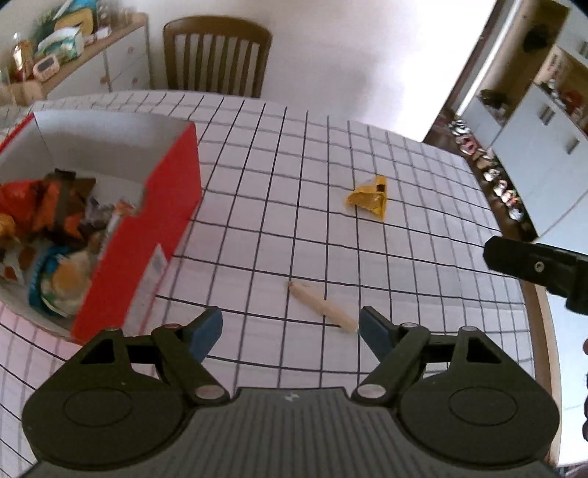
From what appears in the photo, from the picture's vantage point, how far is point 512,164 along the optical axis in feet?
5.241

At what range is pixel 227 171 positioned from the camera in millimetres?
334

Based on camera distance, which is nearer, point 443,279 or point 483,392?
point 483,392

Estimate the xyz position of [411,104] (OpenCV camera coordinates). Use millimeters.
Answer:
(513, -598, 979)

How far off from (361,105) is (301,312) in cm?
104.0

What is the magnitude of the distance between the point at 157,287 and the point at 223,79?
945 mm

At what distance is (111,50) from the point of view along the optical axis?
0.557m

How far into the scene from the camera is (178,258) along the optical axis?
262mm

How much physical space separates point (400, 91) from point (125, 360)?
1203 mm

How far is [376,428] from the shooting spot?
4.4 centimetres

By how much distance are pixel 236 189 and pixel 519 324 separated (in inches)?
17.71

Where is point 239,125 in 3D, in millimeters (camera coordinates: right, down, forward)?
(-79, -183, 388)

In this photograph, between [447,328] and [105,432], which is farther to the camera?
[447,328]

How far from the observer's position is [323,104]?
1035 millimetres

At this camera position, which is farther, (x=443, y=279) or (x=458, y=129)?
(x=458, y=129)

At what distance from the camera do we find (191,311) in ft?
0.781

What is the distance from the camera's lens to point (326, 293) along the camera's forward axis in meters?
0.273

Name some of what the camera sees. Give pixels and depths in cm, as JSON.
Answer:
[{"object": "pale stick-shaped snack", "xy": [323, 305], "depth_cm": 25.7}, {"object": "red box", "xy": [154, 220], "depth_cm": 20.1}]
